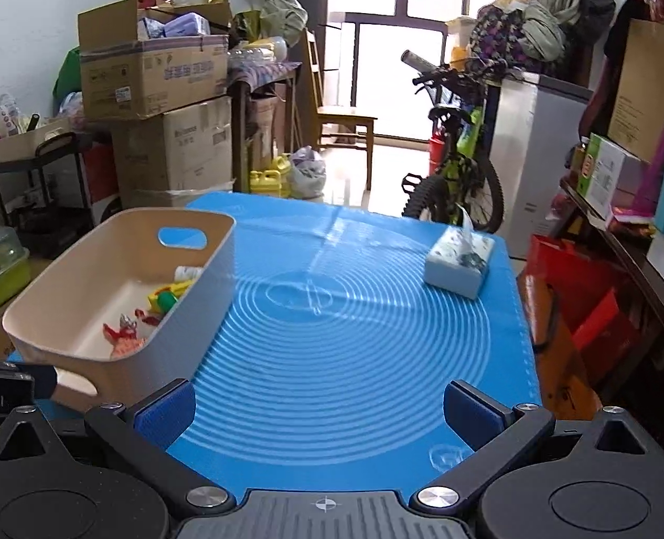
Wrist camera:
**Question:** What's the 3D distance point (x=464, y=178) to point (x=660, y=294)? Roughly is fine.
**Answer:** approximately 71 centimetres

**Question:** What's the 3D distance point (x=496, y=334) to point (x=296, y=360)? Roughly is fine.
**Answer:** approximately 28 centimetres

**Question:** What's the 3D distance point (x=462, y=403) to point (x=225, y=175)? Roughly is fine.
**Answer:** approximately 143 centimetres

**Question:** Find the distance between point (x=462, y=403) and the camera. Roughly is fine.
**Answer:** approximately 11 centimetres

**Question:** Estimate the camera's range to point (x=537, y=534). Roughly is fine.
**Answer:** approximately 4 centimetres

